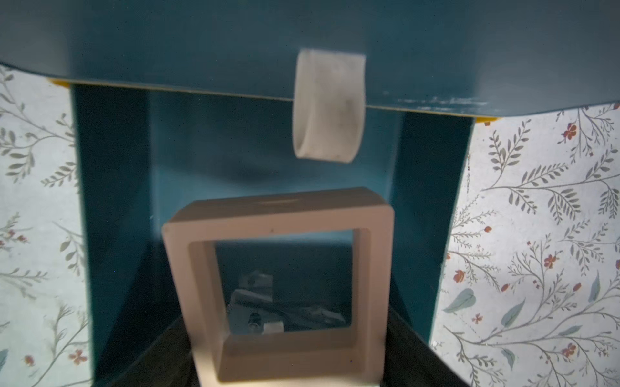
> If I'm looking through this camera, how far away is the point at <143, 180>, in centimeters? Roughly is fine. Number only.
14
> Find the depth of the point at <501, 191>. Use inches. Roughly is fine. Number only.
7
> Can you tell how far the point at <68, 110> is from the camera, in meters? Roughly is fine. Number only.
0.14
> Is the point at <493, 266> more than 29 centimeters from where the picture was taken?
No
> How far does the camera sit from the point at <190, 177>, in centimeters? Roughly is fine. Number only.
15
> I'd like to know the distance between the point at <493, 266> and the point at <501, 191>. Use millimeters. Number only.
63
